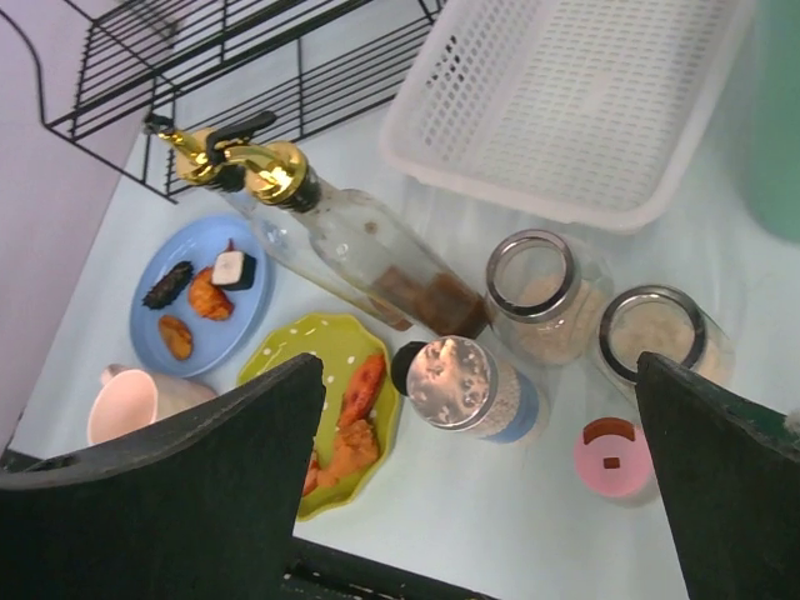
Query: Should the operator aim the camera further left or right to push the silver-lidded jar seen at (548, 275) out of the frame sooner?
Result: left
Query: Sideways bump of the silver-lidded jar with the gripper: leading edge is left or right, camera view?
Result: right
